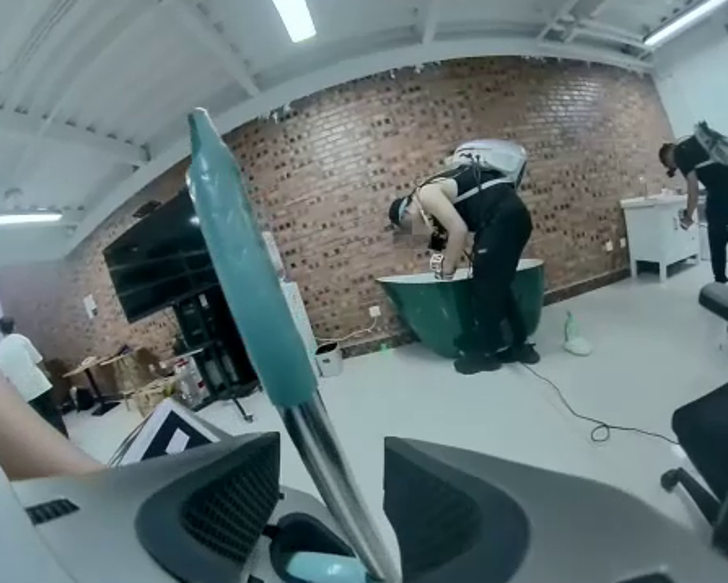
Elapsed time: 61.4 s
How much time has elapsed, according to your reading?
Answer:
61.4 s
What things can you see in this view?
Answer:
I can see people, a green tub, a brick wall, a large black screen, a white cabinet, black chairs and a tool with a teal handle.
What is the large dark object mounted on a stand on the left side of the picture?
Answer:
It is a large flat screen on a black stand.
Report the depth value at the surface at column 186, row 432.
Answer:
about 0.1 metres
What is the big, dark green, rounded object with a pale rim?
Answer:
It is a bathtub.
the surface at column 495, row 367 or the surface at column 378, row 266 nearer to camera
Answer:
the surface at column 495, row 367
Let me know the depth of the person @ column 481, row 261.
Answer:
about 1.3 metres
Say the depth of the surface at column 419, row 412.
Answer:
about 1.3 metres
